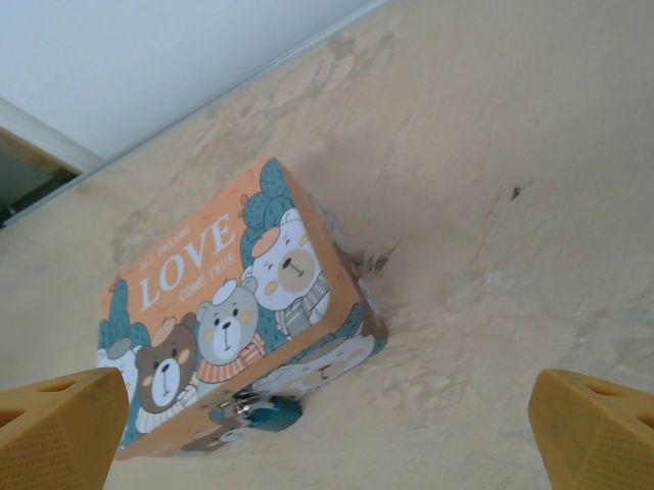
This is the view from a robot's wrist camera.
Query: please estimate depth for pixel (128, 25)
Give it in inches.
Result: 19.8 in
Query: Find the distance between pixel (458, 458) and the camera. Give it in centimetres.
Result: 19.6 cm
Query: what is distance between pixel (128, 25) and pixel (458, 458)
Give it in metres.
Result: 0.581 m
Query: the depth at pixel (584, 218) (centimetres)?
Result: 21.1 cm
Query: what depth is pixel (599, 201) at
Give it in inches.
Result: 8.3 in
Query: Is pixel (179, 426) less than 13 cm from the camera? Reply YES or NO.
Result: NO
